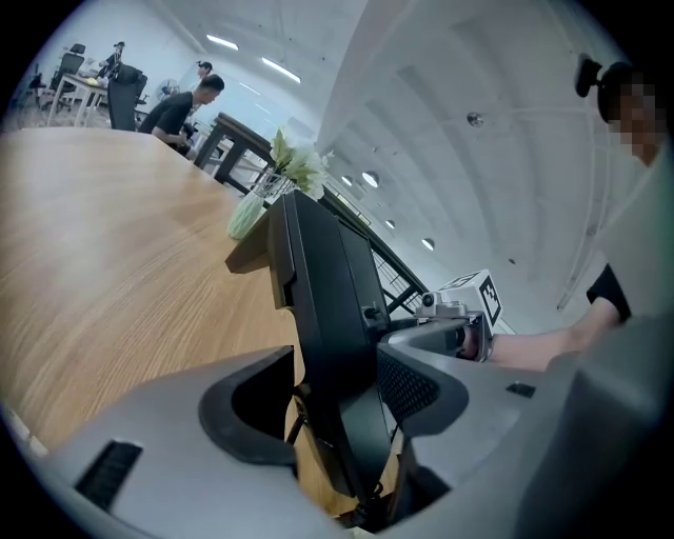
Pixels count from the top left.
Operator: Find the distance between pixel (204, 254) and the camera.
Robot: 25.9 centimeters
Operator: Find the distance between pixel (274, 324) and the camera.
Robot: 26.8 centimeters
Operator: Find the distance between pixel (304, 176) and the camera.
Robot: 33.9 centimeters
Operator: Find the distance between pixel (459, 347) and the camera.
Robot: 13.5 centimeters
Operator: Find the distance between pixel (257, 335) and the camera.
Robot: 22.8 centimeters
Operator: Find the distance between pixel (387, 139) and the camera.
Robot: 333.6 centimeters
